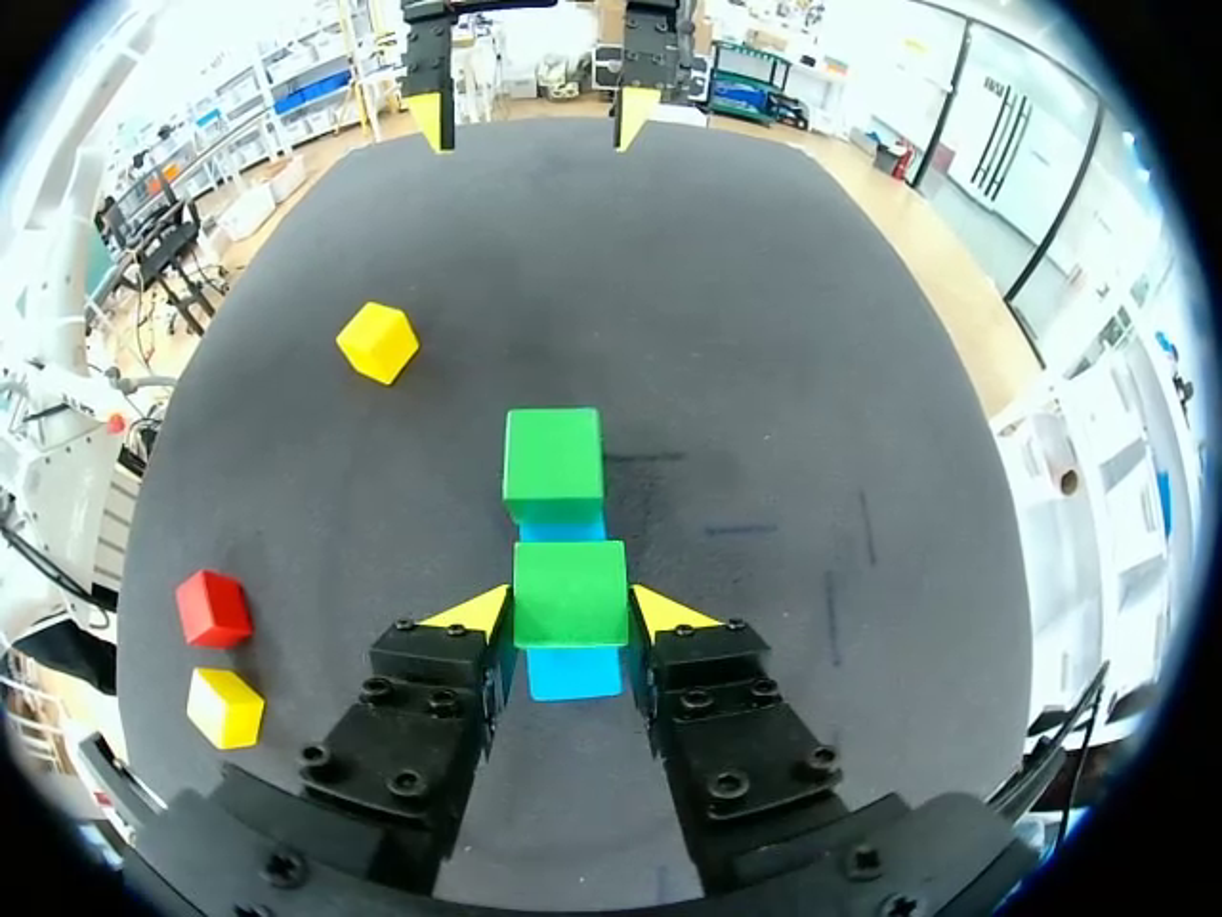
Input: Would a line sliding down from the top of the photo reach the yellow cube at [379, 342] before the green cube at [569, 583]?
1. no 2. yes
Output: 2
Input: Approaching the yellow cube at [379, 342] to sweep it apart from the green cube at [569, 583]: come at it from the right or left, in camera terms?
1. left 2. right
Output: 2
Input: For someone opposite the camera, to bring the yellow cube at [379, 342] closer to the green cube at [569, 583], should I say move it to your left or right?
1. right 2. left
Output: 2
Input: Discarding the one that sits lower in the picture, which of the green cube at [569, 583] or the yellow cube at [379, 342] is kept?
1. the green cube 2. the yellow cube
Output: 2
